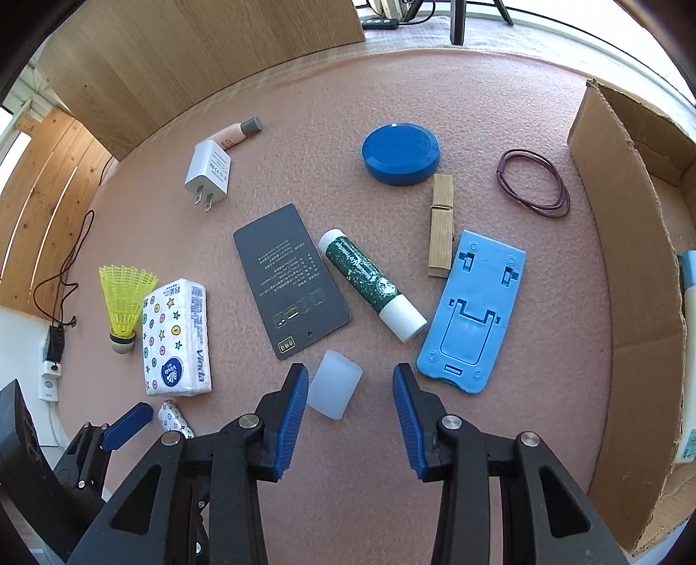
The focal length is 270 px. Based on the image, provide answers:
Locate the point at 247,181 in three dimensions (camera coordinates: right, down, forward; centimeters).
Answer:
(-8.2, -9.8, 19.1)

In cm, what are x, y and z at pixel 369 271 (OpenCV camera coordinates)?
(1.0, -1.4, 12.8)

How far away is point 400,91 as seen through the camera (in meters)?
0.17

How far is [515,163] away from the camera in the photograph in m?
0.13

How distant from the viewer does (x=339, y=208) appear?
0.16 meters

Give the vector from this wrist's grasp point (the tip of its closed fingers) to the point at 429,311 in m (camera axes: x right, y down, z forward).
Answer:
(0.039, -0.032, 0.001)

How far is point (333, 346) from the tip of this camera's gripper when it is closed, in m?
0.02

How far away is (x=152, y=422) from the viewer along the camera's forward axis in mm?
166

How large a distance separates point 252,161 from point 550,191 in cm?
22.8

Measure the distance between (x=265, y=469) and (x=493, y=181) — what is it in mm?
180

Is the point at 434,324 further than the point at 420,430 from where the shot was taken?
Yes

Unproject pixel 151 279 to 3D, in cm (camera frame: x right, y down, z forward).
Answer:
(-17.5, -2.0, 19.1)

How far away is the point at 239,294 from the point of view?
0.540 feet

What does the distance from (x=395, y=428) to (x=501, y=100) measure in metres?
0.25

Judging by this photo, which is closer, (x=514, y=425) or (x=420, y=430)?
(x=420, y=430)

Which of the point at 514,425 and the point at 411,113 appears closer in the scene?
the point at 514,425

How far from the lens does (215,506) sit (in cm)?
4.2

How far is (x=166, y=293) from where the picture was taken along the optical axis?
0.492 feet

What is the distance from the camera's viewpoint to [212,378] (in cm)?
15.7

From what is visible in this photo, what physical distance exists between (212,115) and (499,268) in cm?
37.0

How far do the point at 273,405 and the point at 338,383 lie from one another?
45mm

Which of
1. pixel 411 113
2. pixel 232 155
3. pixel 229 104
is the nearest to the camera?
pixel 411 113

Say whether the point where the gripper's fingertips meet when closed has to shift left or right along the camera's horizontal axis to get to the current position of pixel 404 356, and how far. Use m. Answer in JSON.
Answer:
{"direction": "right", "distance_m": 0.026}

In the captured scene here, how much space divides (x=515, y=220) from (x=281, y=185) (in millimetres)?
158

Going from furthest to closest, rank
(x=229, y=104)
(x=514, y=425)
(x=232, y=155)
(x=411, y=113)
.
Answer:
1. (x=229, y=104)
2. (x=232, y=155)
3. (x=411, y=113)
4. (x=514, y=425)

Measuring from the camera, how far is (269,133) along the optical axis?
0.662 feet

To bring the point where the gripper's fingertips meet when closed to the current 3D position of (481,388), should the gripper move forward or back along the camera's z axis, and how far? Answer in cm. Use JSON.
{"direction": "back", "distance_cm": 1.8}
